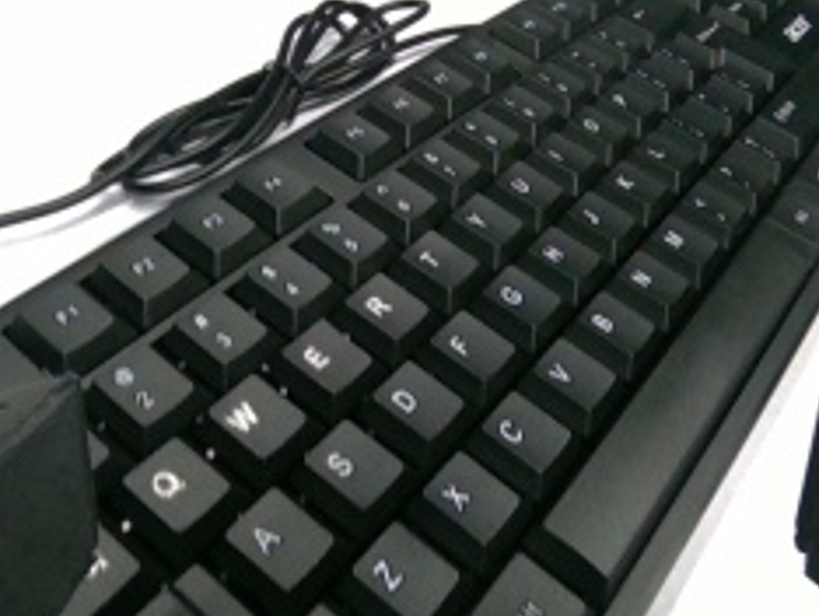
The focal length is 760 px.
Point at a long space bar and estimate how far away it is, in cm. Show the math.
Position in the image: (603, 519)
Edges: (646, 388), (713, 433)
Span in the image = sqrt((713 - 646)^2 + (433 - 388)^2) = 81 px
Physical span: about 1.6 cm
Distance from the camera = focal length * physical span / span in the image = 760 * 1.6 / 81 = 15.0 cm
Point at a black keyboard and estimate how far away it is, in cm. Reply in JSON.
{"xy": [425, 348], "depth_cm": 15.6}
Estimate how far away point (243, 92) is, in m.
0.219
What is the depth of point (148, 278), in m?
0.153
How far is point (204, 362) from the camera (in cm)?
14.5
